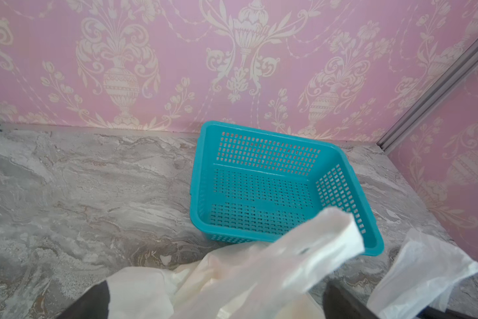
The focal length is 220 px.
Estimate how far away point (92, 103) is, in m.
0.564
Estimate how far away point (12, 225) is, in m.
0.403
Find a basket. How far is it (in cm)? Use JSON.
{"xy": [267, 178], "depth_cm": 59.3}
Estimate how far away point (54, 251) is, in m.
0.390
